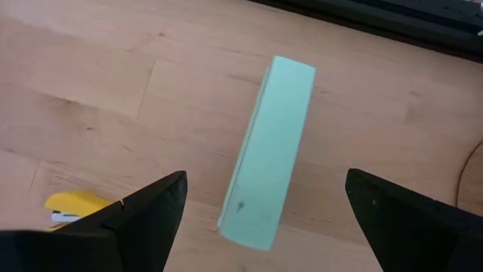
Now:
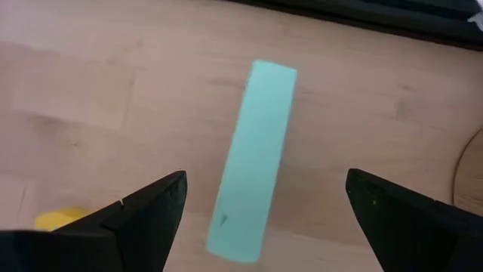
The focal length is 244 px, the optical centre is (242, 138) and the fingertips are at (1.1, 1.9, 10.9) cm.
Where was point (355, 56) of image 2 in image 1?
[368, 60]
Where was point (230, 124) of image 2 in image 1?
[244, 118]
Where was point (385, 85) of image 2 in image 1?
[395, 90]
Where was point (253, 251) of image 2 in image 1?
[267, 240]
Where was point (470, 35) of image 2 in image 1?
[475, 47]
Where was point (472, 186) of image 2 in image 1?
[475, 192]
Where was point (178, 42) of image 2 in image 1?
[198, 36]
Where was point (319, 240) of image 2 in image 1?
[325, 237]
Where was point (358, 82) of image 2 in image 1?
[371, 86]
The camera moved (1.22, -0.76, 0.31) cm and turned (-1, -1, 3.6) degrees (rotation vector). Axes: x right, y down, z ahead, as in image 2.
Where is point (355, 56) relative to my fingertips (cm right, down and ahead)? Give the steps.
Match in image 1: (368, 60)
Lens distortion: small
With the camera's turn undone = (368, 60) rotated by (1, 1, -3.6) degrees = (369, 47)
Parallax in x = 369 - 355 = 14 px
Pixels from centre = 369 - 242 = 127 px
Depth = (focal length * move right - pixels from centre * move ahead) / parallax = (244 * 1.22 - 127 * 0.31) / 14 = (297.68 - 39.37) / 14 = 258.31 / 14 = 18.5 cm
Right of the camera = (x - centre x) * depth / focal length = (355 - 242) * 18.5 / 244 = 8.6 cm
Down from the camera = (y - centre y) * depth / focal length = (56 - 138) * 18.5 / 244 = -6.2 cm
Offset = (right, down, depth) - fingertips = (8.6, -6.2, 18.5) - (1.1, 1.9, 10.9) = (7.5, -8.1, 7.6) cm
Between the fingers? no
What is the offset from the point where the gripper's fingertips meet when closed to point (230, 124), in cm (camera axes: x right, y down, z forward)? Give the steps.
Match in image 1: (244, 118)
Lens distortion: small
With the camera's turn undone = (244, 118) rotated by (1, 1, -3.6) degrees = (247, 113)
Parallax in x = 247 - 230 = 17 px
Pixels from centre = 247 - 242 = 5 px
Depth = (focal length * move right - pixels from centre * move ahead) / parallax = (244 * 1.22 - 5 * 0.31) / 17 = (297.68 - 1.55) / 17 = 296.13 / 17 = 17.4 cm
Right of the camera = (x - centre x) * depth / focal length = (230 - 242) * 17.4 / 244 = -0.9 cm
Down from the camera = (y - centre y) * depth / focal length = (124 - 138) * 17.4 / 244 = -1.0 cm
Offset = (right, down, depth) - fingertips = (-0.9, -1.0, 17.4) - (1.1, 1.9, 10.9) = (-2.0, -2.9, 6.5) cm
Between the fingers? no
